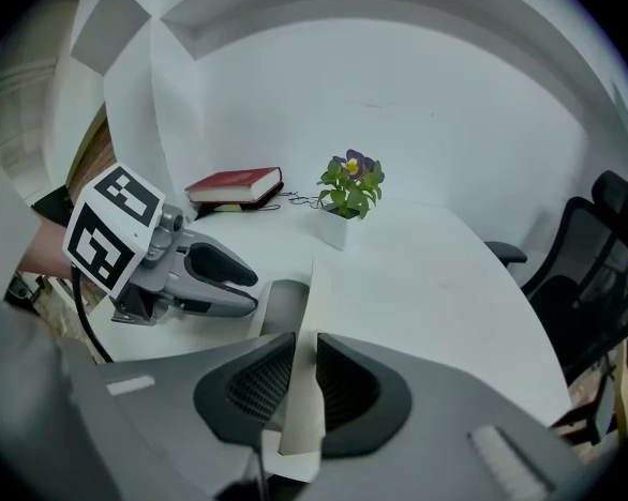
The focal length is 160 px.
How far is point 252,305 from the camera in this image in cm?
16.3

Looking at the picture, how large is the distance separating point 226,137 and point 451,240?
0.706 meters

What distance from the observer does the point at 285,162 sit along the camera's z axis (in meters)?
0.474

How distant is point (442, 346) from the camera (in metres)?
0.133

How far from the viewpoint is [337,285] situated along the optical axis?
21.5 cm

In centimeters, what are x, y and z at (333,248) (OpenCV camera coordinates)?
(3.5, -0.3, 28.3)

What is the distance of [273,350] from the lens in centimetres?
8.0

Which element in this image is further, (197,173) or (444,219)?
(197,173)

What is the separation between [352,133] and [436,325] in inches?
19.00

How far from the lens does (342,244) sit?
0.860 ft

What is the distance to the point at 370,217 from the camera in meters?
0.377

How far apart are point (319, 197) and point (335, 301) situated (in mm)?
165

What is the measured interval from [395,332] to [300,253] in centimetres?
18.8

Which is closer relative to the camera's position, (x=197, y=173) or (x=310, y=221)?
(x=310, y=221)

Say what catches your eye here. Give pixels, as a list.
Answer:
- thin lid [311,306]

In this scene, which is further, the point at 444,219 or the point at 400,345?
the point at 444,219

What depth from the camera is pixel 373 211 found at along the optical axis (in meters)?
0.406

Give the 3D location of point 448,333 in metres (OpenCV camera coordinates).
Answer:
(0.156, 0.094, 0.143)
